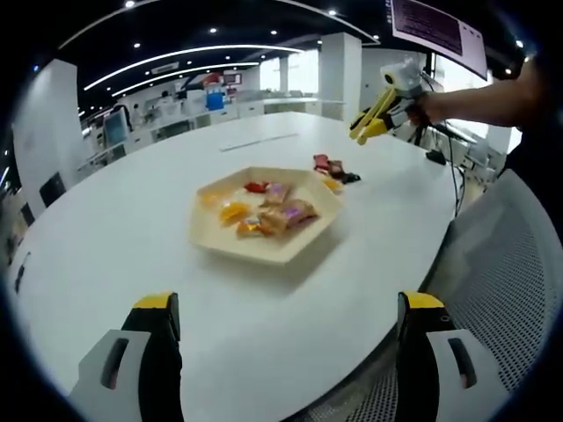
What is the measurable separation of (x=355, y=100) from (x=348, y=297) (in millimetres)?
4500

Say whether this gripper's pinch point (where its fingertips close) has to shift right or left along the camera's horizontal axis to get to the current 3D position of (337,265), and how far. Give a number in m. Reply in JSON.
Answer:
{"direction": "right", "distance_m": 0.059}

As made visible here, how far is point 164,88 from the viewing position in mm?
4041

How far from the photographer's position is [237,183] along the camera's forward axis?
315mm

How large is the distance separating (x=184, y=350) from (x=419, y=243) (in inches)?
12.30

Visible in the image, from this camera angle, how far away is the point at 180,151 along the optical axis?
581 mm

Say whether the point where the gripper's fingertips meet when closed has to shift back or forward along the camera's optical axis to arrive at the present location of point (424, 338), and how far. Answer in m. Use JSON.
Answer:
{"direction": "back", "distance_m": 0.075}

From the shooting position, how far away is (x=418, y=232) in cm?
23.6

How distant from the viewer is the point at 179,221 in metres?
0.263

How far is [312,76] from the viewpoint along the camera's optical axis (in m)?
4.212

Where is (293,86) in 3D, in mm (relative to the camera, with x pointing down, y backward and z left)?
(-3972, -4790, -173)

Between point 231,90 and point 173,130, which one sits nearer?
point 173,130

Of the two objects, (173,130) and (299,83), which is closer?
(173,130)

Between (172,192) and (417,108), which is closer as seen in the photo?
(417,108)

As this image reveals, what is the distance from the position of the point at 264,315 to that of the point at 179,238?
6.51 inches

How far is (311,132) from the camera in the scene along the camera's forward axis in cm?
69.9

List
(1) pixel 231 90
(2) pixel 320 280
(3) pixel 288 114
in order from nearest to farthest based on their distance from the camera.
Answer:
(2) pixel 320 280 → (3) pixel 288 114 → (1) pixel 231 90

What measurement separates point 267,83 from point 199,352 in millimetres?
6642

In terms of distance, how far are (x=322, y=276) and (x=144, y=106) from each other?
22.803 ft

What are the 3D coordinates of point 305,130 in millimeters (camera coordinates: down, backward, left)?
(-351, -720, -75)

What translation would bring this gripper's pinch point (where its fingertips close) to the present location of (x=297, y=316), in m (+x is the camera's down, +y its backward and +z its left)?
(0.044, -0.029, -0.012)

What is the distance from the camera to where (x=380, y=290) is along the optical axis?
0.169 m

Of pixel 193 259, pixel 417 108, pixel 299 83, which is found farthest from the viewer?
pixel 299 83

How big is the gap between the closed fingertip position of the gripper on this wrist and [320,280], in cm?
7.3

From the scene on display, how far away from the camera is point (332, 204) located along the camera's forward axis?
0.833 ft

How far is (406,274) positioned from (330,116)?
4027 millimetres

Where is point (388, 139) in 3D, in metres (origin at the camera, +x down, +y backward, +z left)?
(-0.331, -0.685, -0.442)
